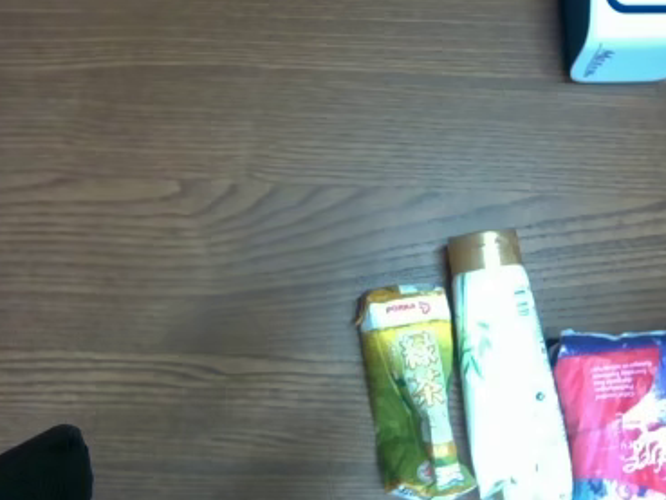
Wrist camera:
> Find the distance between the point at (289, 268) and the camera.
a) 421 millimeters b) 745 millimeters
a
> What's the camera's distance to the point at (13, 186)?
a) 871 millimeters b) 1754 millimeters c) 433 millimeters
c
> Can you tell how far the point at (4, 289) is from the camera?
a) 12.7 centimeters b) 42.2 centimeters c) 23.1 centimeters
b
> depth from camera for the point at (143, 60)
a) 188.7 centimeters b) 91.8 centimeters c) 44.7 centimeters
c
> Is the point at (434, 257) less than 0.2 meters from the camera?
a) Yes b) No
b
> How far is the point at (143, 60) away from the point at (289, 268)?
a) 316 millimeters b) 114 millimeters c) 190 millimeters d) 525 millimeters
c
